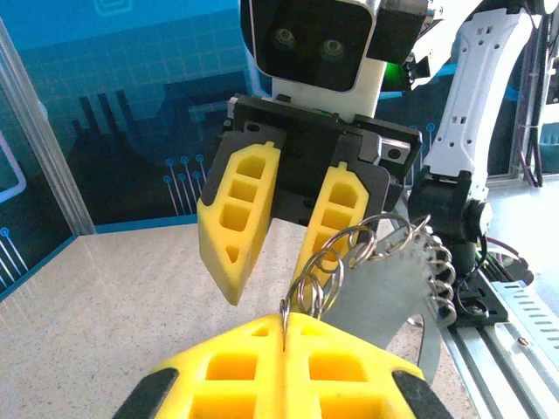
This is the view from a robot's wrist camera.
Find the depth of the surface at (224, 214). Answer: 13.8 cm
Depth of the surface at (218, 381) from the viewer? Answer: 6.0 cm
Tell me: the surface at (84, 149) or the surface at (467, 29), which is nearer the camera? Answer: the surface at (467, 29)
